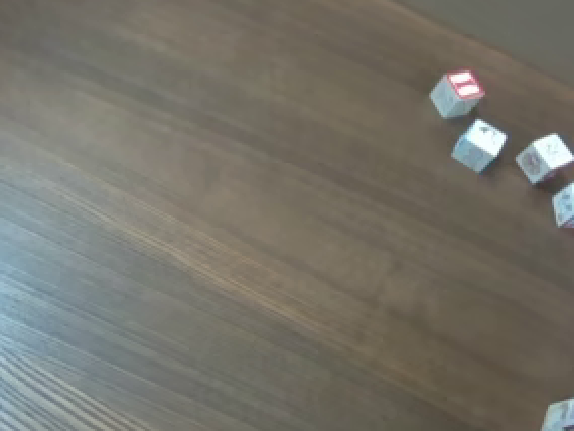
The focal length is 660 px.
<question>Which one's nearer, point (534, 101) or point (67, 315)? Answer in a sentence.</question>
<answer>Point (67, 315) sits closer.</answer>
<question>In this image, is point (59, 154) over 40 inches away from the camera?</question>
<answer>nope</answer>
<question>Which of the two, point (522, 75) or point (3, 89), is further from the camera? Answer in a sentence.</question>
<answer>It's point (522, 75).</answer>
